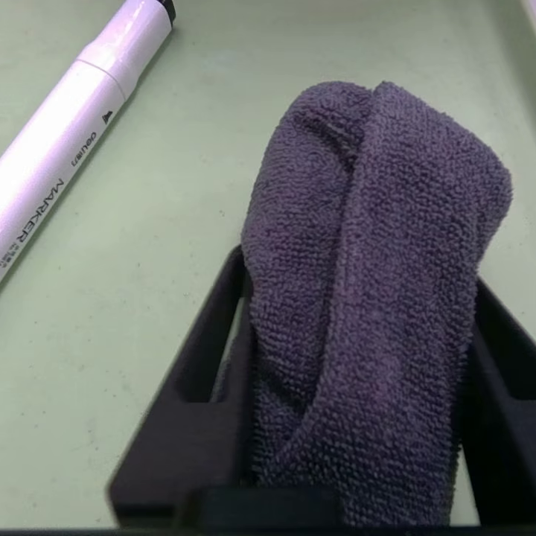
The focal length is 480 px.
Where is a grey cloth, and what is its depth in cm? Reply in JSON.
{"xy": [379, 205], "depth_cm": 10.0}
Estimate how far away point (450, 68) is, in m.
0.164
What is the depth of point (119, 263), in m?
0.138
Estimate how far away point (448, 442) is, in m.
0.094
